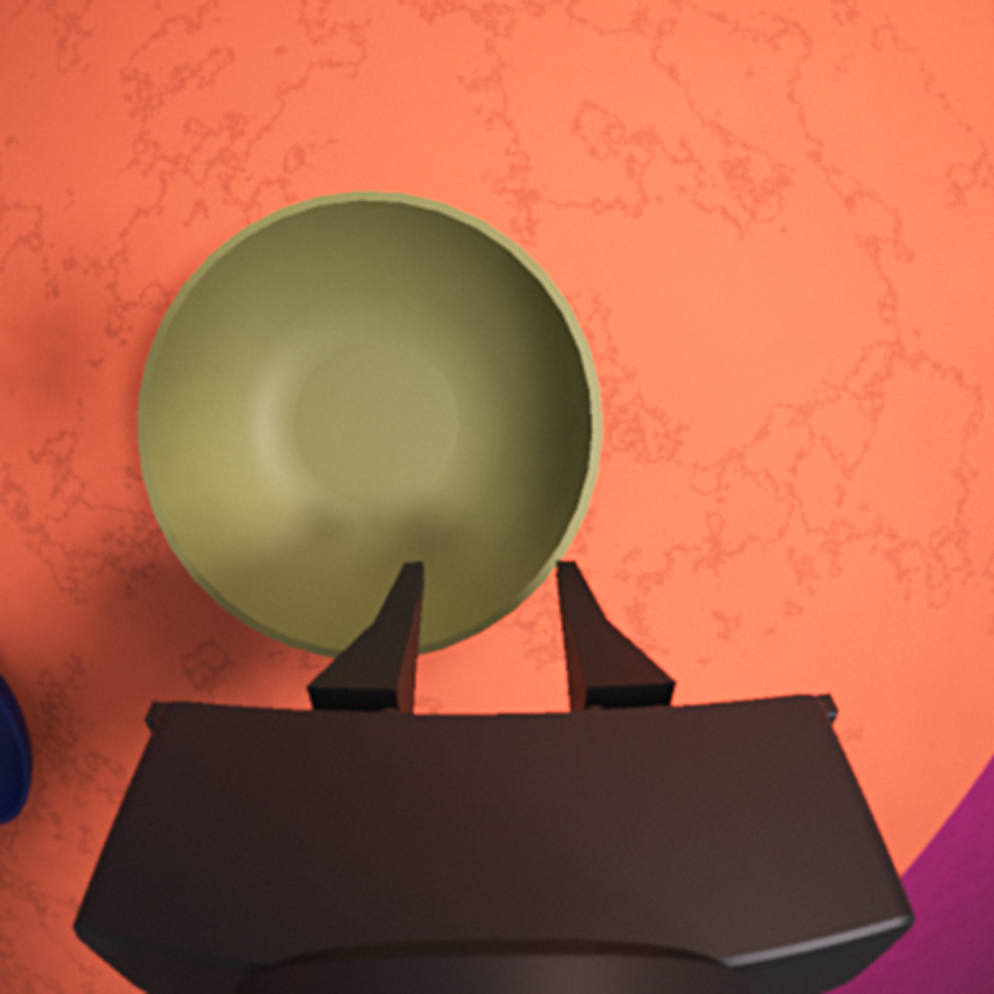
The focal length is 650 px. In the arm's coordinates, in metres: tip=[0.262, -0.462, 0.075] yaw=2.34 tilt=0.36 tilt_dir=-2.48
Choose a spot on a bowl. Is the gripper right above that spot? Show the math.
Bowl: pixel (369, 421)
Where the gripper would land: (483, 525)
Error right in the image ≈ -0.037 m
Error up in the image ≈ 0.034 m
Image right, in the arm's axes = (cos(yaw), sin(yaw)) = (cos(2.34), sin(2.34)) = (-0.696, 0.718)
Image up, in the arm's axes = (-sin(yaw), cos(yaw)) = (-0.718, -0.696)
Move = error right * image right + error up * image up = -0.037 * (-0.696, 0.718) + 0.034 * (-0.718, -0.696) = (0.001, -0.050) m
Goal = tip + move = (0.262, -0.462) + (0.001, -0.050) = (0.263, -0.512) m
Distance to move = sqrt(0.001^2 + (-0.050)^2) = 0.050 m
Lined up (within 0.02 m)? 0.050 >= 0.02, so no
